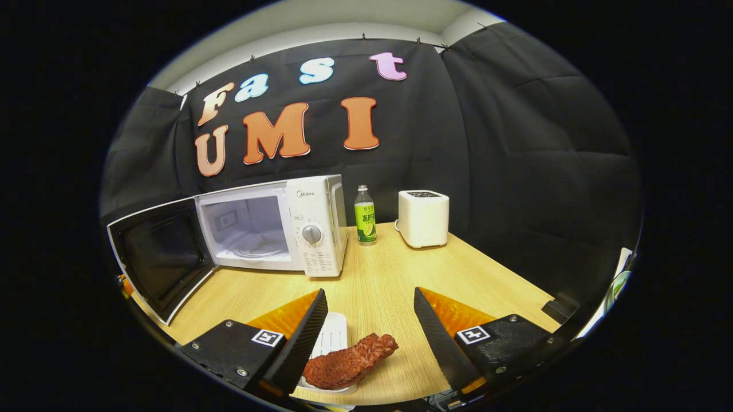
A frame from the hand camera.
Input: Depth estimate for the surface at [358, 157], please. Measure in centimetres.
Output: 72.3
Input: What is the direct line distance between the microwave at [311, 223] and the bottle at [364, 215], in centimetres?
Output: 22.3
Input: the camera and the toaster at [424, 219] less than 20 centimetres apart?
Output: No
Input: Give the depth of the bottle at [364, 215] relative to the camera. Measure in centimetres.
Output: 53.0
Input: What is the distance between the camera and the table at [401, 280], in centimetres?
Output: 34.8
